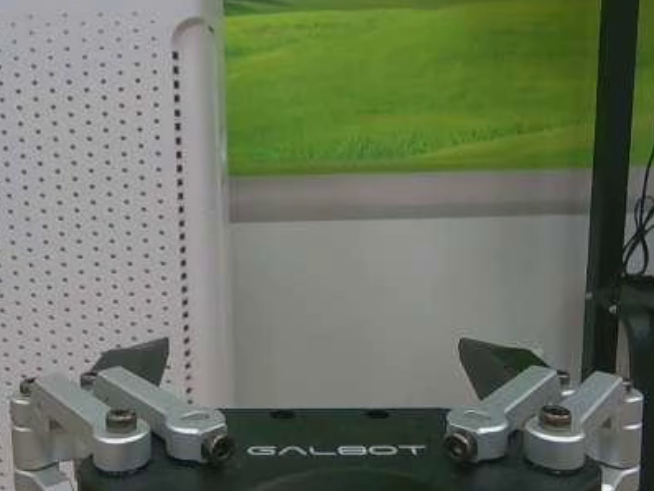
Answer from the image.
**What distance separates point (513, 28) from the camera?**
111.7 centimeters

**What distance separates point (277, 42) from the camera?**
110.0 centimeters

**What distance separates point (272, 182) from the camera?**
115.3 centimeters

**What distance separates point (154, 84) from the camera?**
61.0 centimeters

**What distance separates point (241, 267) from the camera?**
117.3 centimeters

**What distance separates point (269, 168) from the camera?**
114.7 centimeters

